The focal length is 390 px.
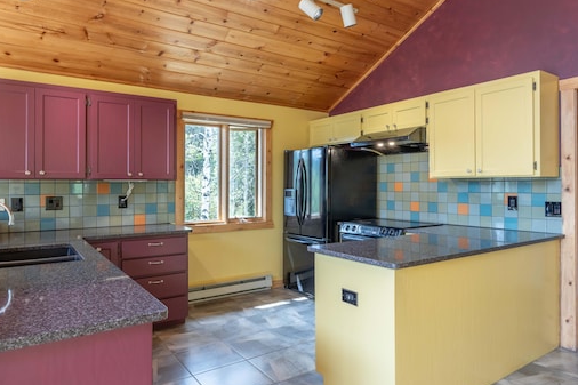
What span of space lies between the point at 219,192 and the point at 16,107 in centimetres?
202

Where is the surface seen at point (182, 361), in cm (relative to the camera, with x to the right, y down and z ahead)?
(-74, 117, 272)

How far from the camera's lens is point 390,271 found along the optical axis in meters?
1.89

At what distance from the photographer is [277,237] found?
469 cm

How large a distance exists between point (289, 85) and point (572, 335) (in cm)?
342

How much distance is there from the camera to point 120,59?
3401 millimetres

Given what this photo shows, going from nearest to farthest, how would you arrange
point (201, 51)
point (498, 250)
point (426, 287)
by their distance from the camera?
point (426, 287), point (498, 250), point (201, 51)

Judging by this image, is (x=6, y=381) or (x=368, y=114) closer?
(x=6, y=381)

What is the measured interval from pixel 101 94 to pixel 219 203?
5.50 ft

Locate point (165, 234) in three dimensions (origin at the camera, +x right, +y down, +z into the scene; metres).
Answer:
(-1.06, 0.36, 3.35)

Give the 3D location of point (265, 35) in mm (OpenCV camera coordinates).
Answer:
(-212, -1435, 3523)

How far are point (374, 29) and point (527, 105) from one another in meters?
1.69

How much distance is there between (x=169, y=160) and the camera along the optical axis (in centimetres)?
359

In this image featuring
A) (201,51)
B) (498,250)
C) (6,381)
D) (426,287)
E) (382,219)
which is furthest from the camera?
(382,219)

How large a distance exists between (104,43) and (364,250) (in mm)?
2675

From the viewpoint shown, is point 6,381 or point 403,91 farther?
point 403,91

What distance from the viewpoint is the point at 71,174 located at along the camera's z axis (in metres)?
3.15

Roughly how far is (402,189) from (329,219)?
86 centimetres

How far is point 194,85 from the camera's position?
396 centimetres

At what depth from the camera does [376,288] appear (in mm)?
1973

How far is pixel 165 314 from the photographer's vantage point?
1245 mm

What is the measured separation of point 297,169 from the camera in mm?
4366
